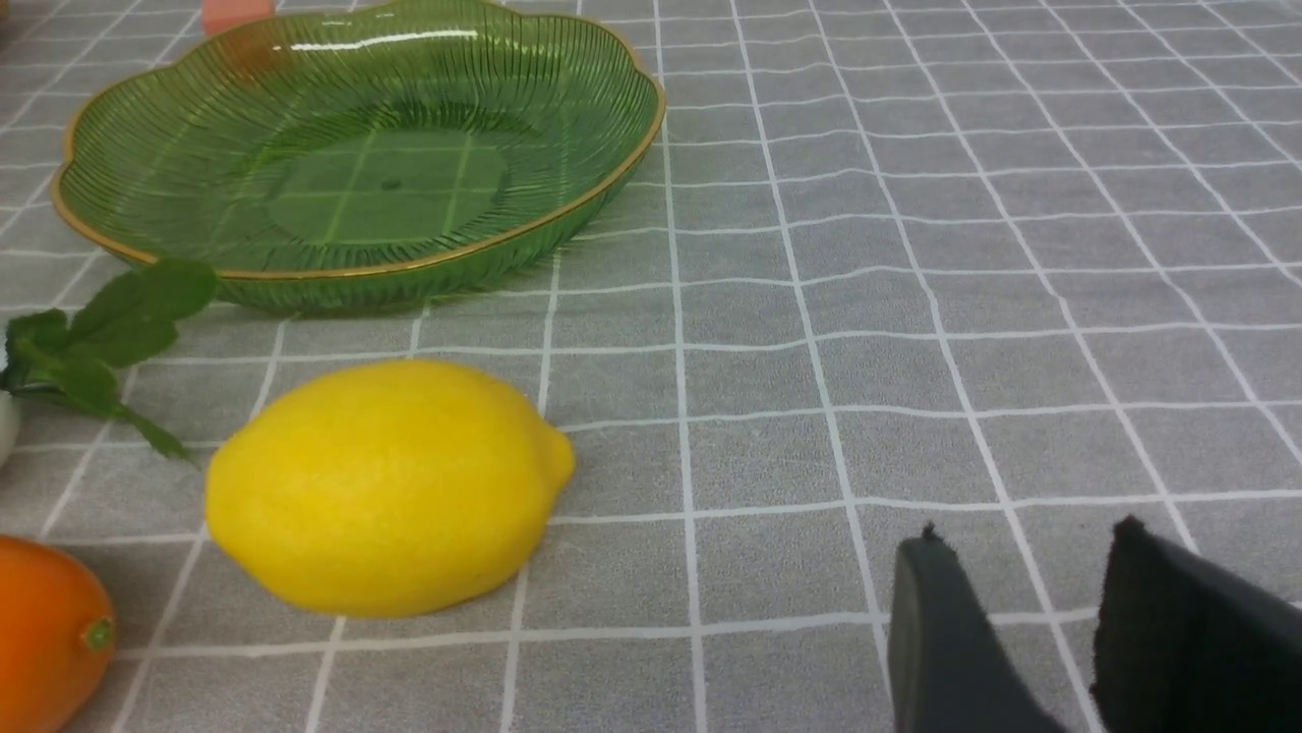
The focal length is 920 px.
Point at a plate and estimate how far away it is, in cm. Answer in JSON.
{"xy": [368, 154], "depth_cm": 43.9}
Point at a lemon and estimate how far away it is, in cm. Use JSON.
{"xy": [387, 485], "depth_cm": 21.6}
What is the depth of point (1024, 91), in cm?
46.9
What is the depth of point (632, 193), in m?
0.408
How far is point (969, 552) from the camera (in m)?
0.260
